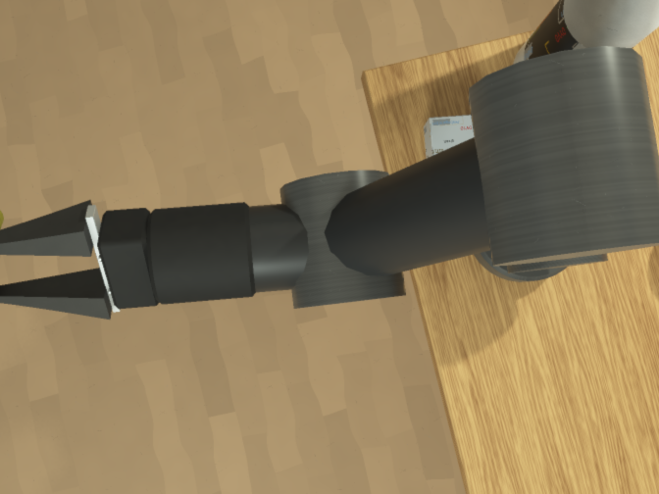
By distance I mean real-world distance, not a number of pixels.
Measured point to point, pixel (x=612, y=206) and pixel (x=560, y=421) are 45.9 cm apart.
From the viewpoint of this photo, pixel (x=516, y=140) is 33.9 cm away.
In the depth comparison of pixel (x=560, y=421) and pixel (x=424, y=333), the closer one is pixel (x=560, y=421).
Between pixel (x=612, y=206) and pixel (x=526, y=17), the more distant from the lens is pixel (x=526, y=17).
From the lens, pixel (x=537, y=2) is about 152.8 cm away.
